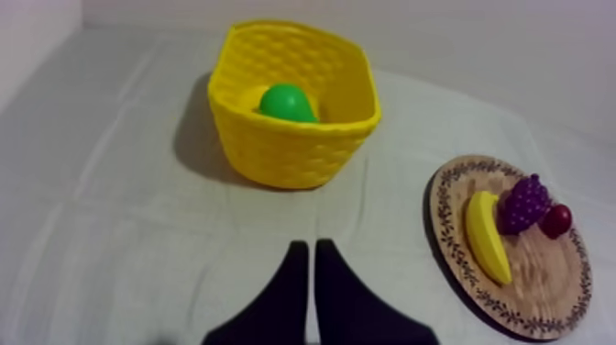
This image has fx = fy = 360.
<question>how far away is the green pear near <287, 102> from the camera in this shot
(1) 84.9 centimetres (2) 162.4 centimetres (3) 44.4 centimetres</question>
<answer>(3)</answer>
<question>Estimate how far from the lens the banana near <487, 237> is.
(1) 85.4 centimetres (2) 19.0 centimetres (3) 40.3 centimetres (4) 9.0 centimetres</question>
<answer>(3)</answer>
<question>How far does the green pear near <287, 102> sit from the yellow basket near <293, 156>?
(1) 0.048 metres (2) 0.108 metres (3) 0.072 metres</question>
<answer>(2)</answer>
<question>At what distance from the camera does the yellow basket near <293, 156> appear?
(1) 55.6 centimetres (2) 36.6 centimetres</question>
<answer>(2)</answer>
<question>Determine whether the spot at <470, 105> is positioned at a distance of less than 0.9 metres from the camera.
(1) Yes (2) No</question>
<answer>(1)</answer>
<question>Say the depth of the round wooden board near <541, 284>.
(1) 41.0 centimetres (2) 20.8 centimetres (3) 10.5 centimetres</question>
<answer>(1)</answer>
